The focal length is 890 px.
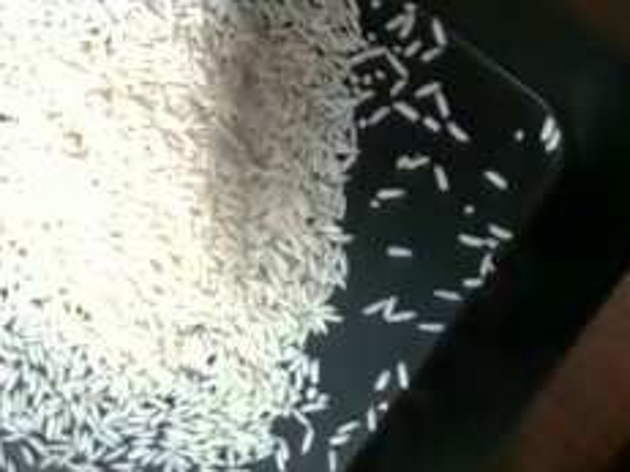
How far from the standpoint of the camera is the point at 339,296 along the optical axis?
22.0 centimetres

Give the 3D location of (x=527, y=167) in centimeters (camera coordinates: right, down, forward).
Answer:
(5.3, -1.7, 22.0)

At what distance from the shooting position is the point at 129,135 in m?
0.208

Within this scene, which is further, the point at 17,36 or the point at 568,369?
the point at 568,369

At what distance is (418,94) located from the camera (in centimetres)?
21.4

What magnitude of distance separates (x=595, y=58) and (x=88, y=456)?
152 millimetres

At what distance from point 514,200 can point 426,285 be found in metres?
0.030

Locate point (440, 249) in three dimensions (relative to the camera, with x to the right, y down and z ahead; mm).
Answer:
(31, 3, 221)

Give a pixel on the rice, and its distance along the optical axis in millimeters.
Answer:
[99, 203], 210 millimeters

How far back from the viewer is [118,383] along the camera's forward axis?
21.8 centimetres

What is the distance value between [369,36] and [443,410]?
9.3 centimetres

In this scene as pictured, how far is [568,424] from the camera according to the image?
0.769ft

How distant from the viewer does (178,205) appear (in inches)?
8.34

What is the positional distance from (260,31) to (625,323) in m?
0.120

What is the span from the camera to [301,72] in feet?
0.688

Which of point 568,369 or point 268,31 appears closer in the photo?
point 268,31

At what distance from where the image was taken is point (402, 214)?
21.8 cm
